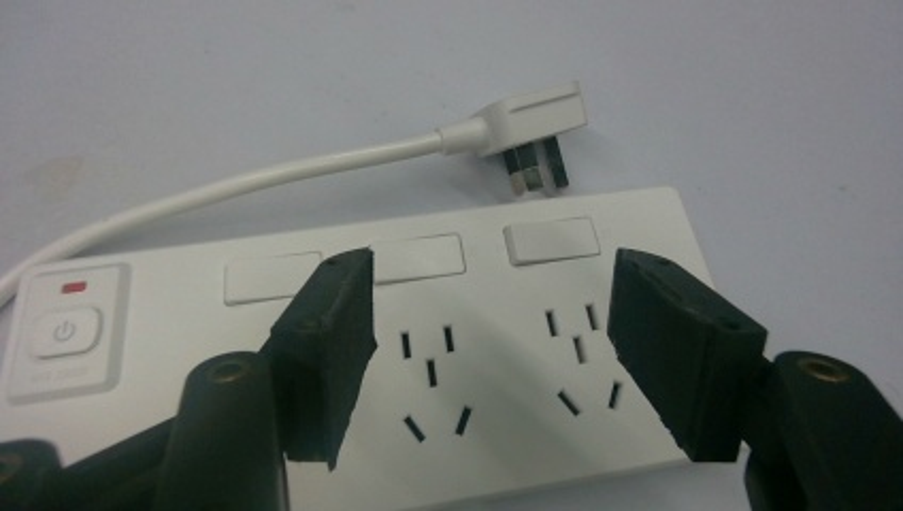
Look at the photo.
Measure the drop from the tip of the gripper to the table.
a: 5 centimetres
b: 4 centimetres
a
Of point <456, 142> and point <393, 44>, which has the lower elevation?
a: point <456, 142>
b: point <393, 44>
b
